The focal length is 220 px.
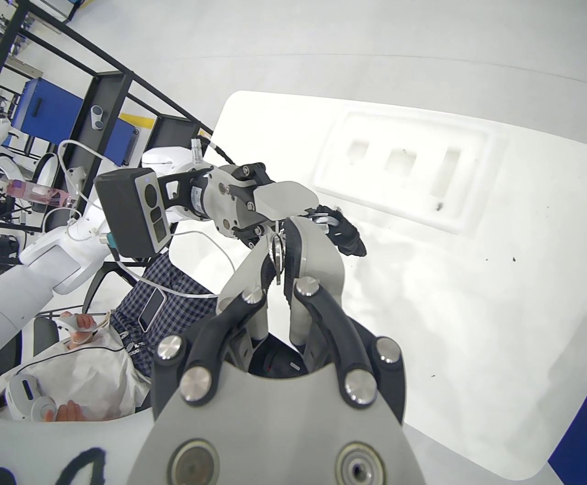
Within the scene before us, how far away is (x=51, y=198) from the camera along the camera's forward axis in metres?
0.852

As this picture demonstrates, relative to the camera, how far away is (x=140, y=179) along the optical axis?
16.5cm

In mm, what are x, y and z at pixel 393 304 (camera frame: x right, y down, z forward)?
(220, 141, 434)

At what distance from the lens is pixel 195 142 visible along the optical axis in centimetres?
26.3

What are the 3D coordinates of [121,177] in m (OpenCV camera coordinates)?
(-0.119, -0.042, 0.155)

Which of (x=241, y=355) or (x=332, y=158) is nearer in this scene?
(x=241, y=355)

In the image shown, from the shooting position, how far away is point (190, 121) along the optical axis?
1.044 metres

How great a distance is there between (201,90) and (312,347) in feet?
6.904

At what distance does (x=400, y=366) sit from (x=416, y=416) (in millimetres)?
497

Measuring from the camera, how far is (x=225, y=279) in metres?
0.614

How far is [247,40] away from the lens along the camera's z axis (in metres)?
1.547

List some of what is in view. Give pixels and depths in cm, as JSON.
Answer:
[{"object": "white foam tray", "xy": [403, 161], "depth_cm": 43.4}]

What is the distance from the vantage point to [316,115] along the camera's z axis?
0.549 metres

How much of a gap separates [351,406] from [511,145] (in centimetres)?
56.7

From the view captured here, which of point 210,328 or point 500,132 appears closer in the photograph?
point 210,328

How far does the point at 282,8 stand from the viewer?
1.449 meters

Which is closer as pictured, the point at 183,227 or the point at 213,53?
the point at 183,227

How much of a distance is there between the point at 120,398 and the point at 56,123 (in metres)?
1.936
